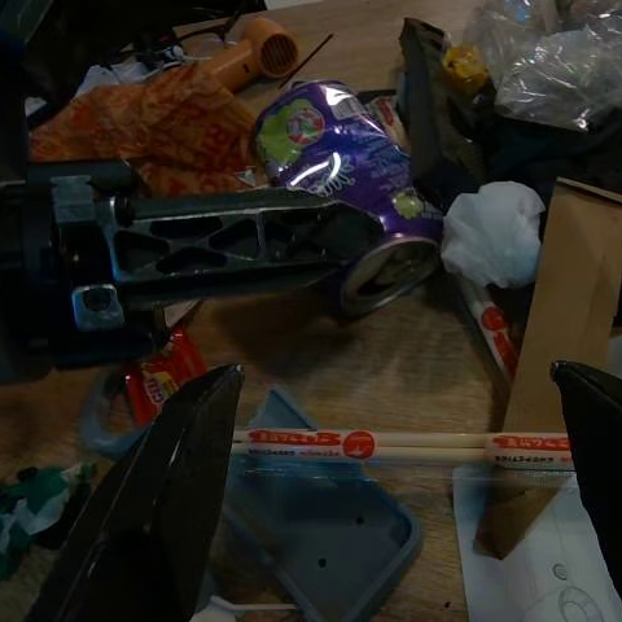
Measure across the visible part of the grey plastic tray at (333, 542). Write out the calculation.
True span ≈ 6.3 cm
Edges: (246, 456), (386, 594)
Apparent span = √((386 - 246)² + (594 - 456)²) = 197 px
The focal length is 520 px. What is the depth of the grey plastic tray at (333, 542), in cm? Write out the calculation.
Depth = focal length × true span / apparent span = 520 × 6.3 / 197 = 16.6 cm
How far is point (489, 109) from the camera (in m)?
0.24
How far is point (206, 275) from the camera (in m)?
0.13
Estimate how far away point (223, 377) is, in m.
0.10
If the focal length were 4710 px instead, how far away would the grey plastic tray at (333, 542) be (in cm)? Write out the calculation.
Depth = focal length × true span / apparent span = 4710 × 6.3 / 197 = 150.6 cm
